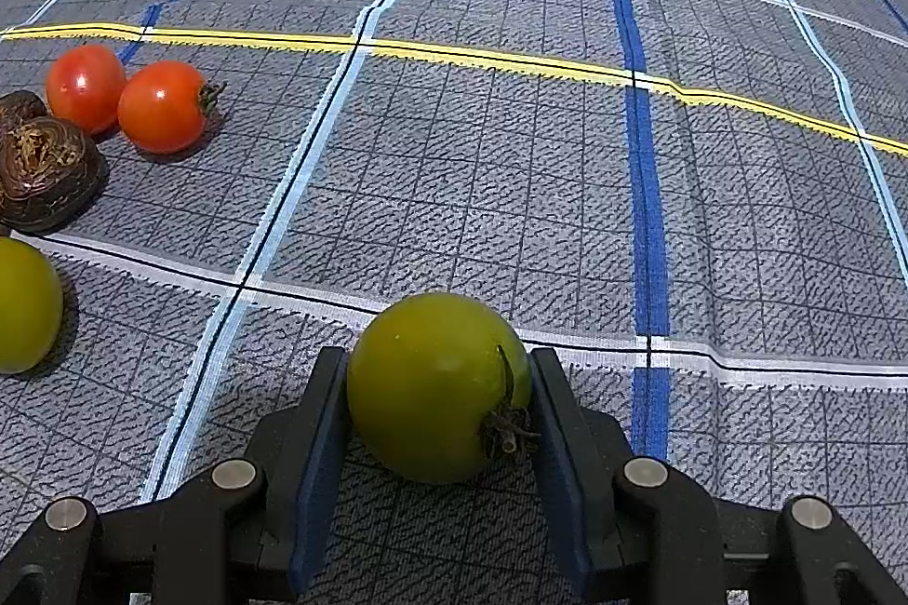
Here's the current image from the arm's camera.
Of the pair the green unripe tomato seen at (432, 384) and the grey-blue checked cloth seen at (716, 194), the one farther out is the grey-blue checked cloth.
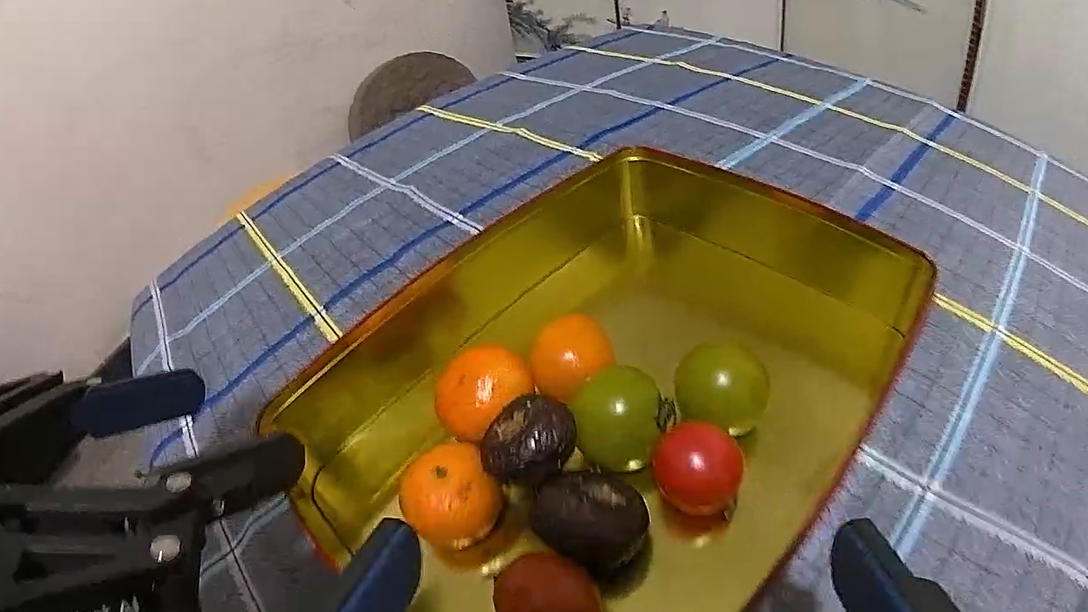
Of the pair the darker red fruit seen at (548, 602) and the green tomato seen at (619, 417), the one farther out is the green tomato.
